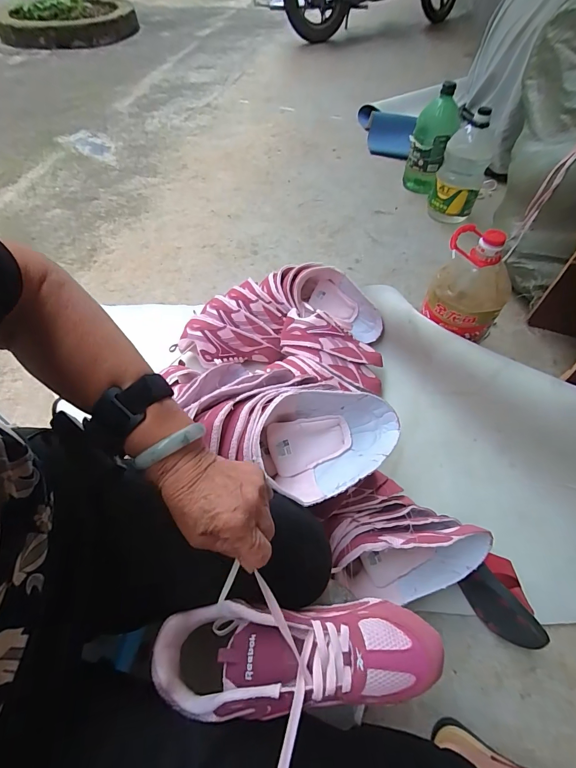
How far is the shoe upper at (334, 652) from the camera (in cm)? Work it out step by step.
Edges: (152, 663), (444, 657)
True size ~ 26.8 cm
Size in the image = sqrt((444 - 152)**2 + (663 - 657)**2) = 292 px
Focal length ~ 360 px
Depth = focal length * true size / size in the image = 360 * 26.8 / 292 = 33.0 cm
